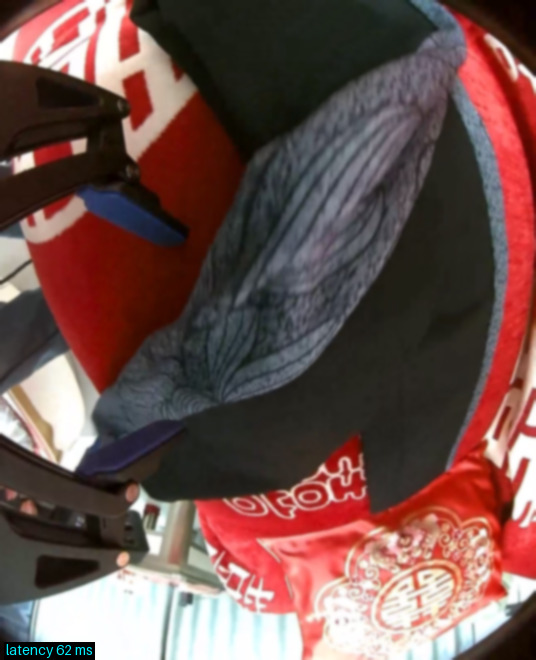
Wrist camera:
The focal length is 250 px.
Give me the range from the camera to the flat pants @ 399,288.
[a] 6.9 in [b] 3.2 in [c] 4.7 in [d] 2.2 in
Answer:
[c]
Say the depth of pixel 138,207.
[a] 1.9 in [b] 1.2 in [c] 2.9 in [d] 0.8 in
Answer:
[c]
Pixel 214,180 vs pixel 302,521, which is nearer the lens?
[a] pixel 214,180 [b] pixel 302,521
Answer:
[a]
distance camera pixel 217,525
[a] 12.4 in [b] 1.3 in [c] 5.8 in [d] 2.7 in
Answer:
[a]
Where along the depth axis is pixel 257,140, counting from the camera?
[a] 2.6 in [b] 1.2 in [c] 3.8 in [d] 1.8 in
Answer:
[c]
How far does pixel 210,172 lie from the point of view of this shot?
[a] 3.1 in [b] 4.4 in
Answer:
[b]
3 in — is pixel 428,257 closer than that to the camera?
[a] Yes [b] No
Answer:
[b]
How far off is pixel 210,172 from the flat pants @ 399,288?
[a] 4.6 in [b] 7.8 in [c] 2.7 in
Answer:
[a]
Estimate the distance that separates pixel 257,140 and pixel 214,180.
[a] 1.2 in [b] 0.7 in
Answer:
[a]
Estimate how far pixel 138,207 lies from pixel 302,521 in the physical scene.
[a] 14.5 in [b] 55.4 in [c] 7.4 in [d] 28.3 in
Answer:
[a]
